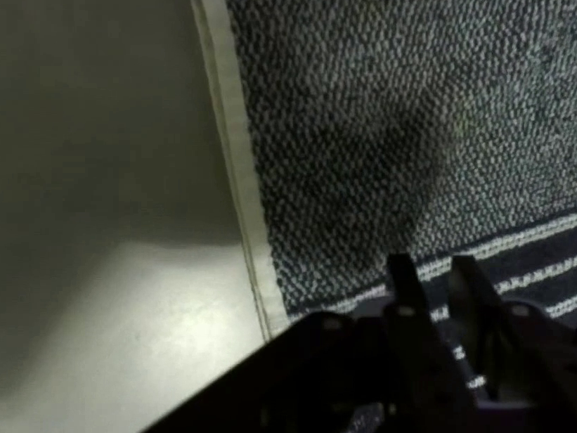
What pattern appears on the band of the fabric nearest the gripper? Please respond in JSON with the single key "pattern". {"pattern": "stripes"}
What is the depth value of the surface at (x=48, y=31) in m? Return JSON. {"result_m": 0.155}
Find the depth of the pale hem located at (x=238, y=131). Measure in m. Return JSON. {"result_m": 0.174}
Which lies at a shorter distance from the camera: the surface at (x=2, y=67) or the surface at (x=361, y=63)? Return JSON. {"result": "surface at (x=2, y=67)"}
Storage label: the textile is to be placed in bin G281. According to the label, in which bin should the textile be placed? The textile should be placed in bin G281.
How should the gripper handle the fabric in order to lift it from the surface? The gripper should pinch the fabric gently but firmly near an edge or corner and lift it slowly so that it does not slip.
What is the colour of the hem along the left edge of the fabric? The hem is a pale off-white colour.
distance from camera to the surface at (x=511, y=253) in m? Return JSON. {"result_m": 0.220}
